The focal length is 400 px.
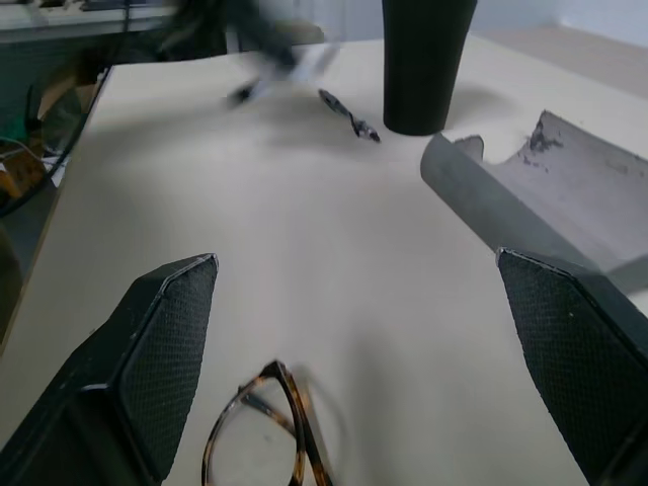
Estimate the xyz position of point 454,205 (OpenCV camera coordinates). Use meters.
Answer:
(0.092, -0.026, 0.269)

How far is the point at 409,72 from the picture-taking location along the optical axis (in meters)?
0.328

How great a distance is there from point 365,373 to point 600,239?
0.619ft

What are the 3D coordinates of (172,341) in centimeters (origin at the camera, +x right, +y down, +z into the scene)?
(-2.7, 1.8, 7.2)

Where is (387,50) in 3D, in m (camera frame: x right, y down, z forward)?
(0.056, -0.159, 0.324)

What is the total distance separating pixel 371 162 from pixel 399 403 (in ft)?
0.743

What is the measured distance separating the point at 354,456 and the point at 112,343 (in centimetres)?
12.8

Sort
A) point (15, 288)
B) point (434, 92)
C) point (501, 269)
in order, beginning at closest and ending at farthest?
point (501, 269) < point (15, 288) < point (434, 92)

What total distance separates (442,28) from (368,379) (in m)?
0.266

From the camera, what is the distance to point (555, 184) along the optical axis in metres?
0.293

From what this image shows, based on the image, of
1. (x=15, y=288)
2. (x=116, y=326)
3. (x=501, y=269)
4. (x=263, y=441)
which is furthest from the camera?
(x=15, y=288)

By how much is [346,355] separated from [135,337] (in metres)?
0.143

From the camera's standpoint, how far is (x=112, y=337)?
6.2cm

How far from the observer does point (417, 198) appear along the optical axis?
1.000 feet

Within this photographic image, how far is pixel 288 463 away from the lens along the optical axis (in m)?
0.157

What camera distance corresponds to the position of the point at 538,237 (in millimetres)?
214

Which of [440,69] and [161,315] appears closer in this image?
[161,315]

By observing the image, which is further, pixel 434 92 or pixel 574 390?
pixel 434 92

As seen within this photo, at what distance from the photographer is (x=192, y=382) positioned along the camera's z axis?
81 mm

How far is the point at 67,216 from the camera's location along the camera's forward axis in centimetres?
30.2

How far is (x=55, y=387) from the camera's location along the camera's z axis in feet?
0.182

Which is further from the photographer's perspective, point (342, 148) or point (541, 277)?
point (342, 148)
